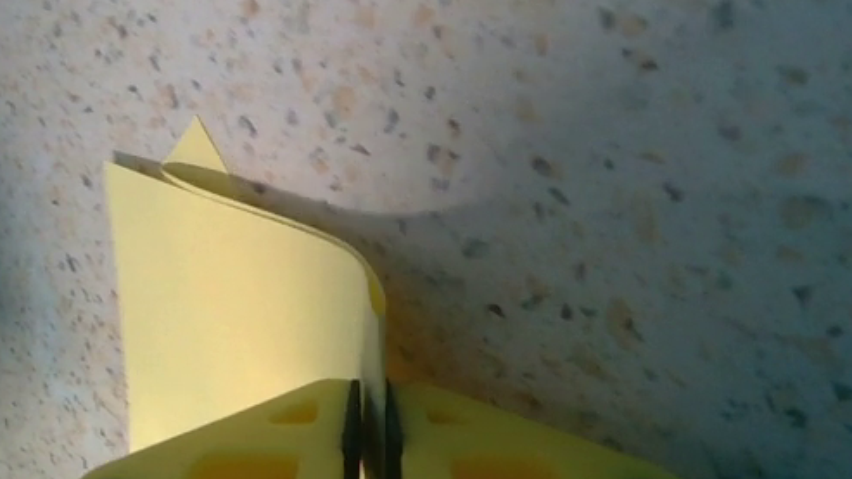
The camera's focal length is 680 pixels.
What is the depth value of the paper @ 247,306? Tell me briefly.
Roughly 4.8 inches from the viewpoint.

Please say if the paper @ 247,306 is on the left or right of the tool. Tell me briefly.
Hmm, left.

